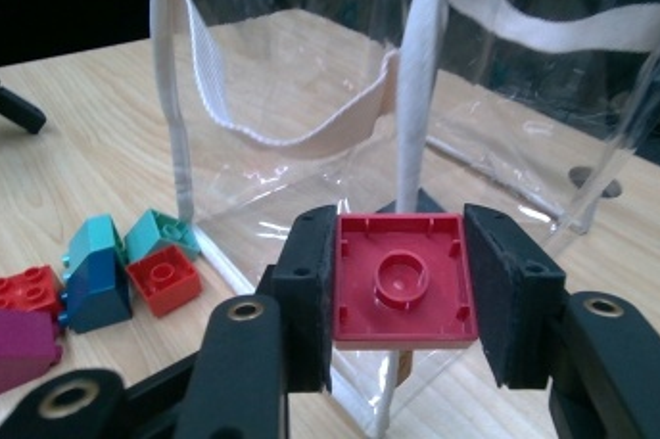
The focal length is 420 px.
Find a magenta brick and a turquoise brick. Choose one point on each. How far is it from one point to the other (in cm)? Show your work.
Magenta brick: pixel (8, 349), depth ≈ 20.2 cm
Turquoise brick: pixel (158, 232), depth ≈ 26.2 cm
Difference across the image ≈ 7.0 cm
Depth difference = 26.2 - 20.2 = 6.0 cm
Distance = √(difference across the image² + depth difference²) = √(7.0² + 6.0²) = 9.2 cm
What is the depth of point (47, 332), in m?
0.22
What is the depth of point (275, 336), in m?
0.06
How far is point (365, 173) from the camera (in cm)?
37.7
